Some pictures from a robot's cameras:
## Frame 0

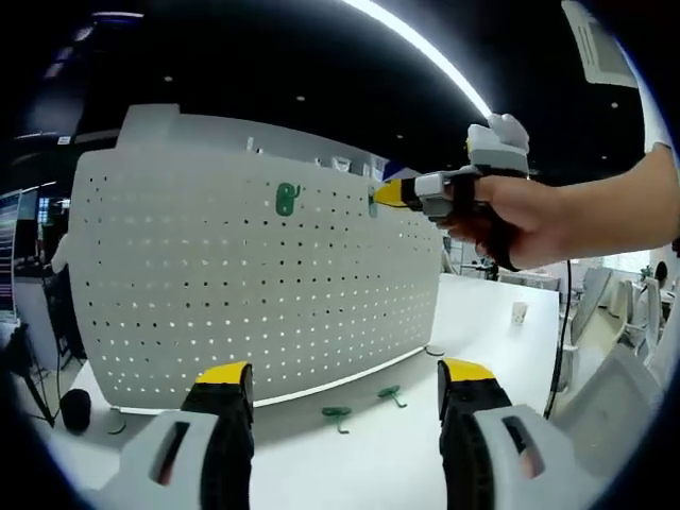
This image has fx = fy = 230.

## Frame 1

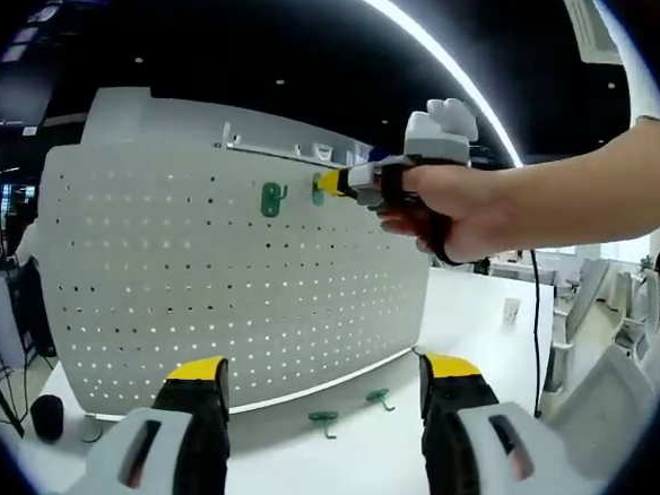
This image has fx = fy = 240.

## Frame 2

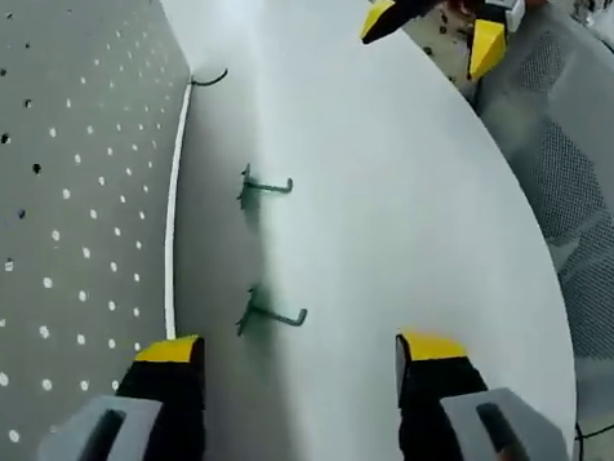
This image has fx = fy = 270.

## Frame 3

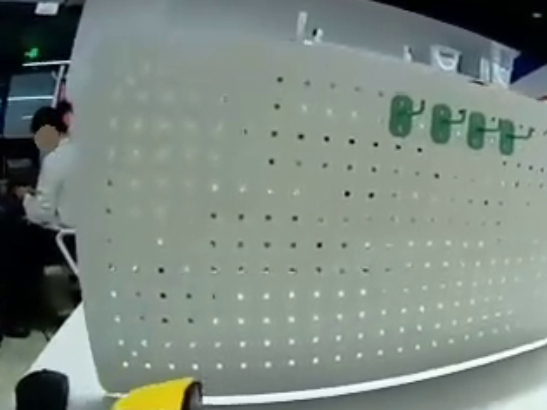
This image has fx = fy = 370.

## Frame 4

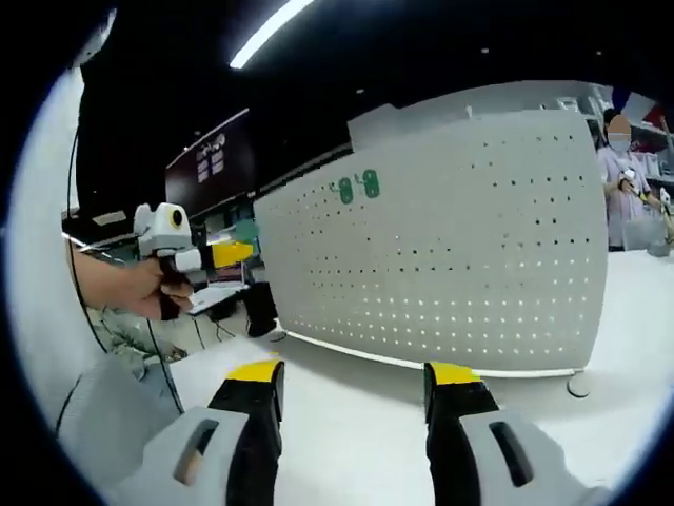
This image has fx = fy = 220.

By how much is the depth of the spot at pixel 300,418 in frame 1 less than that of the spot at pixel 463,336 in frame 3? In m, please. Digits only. 0.109
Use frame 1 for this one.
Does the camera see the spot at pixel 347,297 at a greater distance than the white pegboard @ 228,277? Yes.
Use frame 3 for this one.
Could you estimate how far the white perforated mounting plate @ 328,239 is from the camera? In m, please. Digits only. 0.359
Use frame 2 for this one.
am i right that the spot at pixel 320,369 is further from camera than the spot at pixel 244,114 No.
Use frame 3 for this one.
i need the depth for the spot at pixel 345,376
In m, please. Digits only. 0.381
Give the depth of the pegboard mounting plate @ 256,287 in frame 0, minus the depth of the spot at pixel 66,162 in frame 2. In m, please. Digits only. 0.171
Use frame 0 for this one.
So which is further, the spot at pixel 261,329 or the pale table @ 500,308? pale table @ 500,308
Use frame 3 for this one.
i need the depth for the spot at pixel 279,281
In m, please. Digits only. 0.356
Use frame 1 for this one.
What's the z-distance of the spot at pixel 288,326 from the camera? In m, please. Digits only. 0.329
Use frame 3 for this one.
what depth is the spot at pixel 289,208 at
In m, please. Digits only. 0.349
